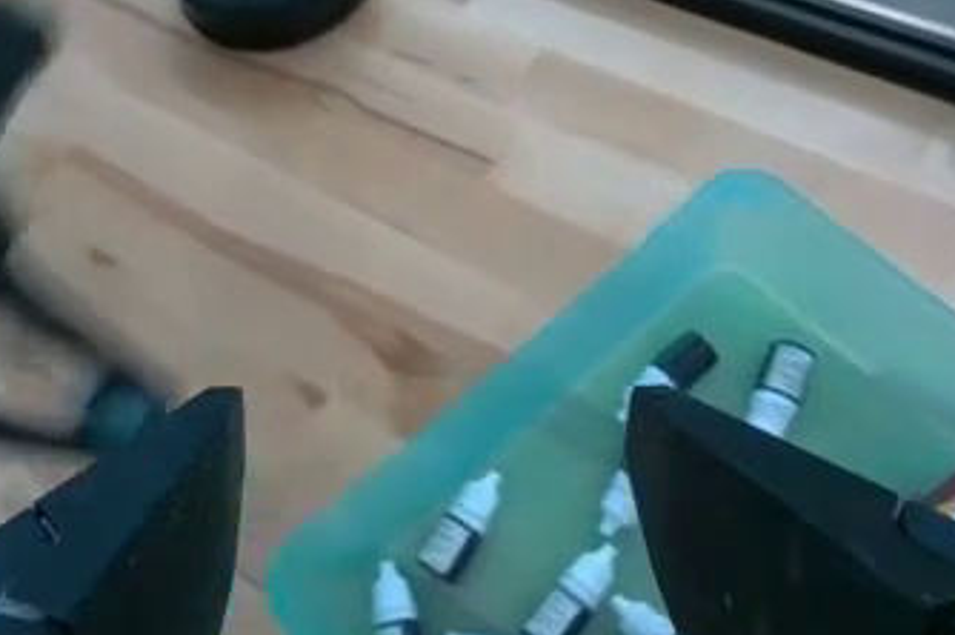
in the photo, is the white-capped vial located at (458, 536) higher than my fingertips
No.
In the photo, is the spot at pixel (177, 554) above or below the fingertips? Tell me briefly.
In the photo, the spot at pixel (177, 554) is below the fingertips.
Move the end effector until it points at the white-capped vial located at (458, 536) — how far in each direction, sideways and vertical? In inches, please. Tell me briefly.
Adjust 1.1 inches to the right and 7.1 inches down.
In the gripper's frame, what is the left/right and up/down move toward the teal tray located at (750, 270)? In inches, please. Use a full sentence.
The gripper should go 6.3 inches to the right and 3.5 inches down.
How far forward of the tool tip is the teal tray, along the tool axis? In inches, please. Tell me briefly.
About 11.7 inches.
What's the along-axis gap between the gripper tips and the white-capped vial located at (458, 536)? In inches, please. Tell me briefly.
Something like 9.0 inches.
